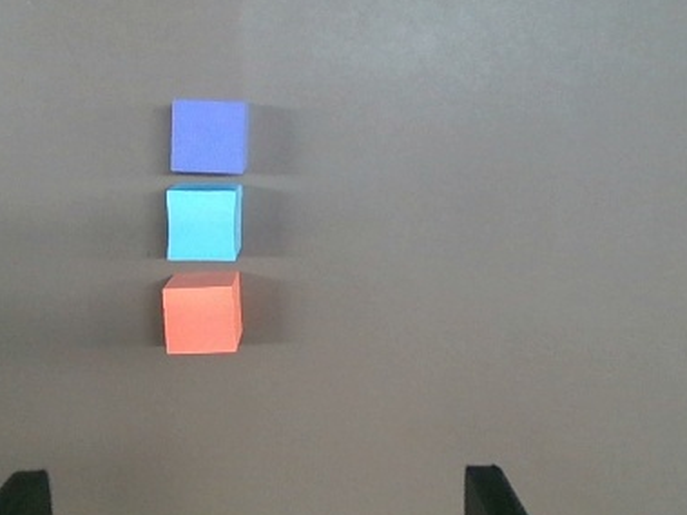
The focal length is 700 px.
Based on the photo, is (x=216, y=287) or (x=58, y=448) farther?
(x=58, y=448)

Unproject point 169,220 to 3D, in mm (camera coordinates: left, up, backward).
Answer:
(152, 33, -603)

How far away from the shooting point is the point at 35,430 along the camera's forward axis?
2.285 ft

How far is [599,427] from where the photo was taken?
722 mm

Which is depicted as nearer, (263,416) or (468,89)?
(468,89)

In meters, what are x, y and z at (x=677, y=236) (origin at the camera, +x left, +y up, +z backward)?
(-0.317, 0.020, -0.682)

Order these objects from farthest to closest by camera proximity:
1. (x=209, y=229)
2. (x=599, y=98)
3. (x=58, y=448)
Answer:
(x=58, y=448), (x=599, y=98), (x=209, y=229)

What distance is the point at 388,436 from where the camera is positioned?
715mm

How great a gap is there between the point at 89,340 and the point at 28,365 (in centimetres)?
6.8

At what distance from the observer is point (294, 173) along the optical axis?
652 millimetres

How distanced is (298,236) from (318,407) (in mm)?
174

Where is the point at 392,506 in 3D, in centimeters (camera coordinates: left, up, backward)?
(-4.9, -25.4, -73.2)

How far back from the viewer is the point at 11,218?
25.52 inches

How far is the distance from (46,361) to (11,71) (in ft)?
0.921

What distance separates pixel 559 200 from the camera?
67.0cm

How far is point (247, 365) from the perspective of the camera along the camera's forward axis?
692mm

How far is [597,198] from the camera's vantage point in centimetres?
67.1

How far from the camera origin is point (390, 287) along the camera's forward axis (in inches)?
26.81

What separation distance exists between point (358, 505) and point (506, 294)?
0.263 metres

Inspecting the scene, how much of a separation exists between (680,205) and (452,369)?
0.266m

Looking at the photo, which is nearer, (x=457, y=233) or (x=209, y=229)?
(x=209, y=229)

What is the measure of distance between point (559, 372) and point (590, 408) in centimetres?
5.1

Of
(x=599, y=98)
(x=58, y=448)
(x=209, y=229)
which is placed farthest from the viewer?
(x=58, y=448)
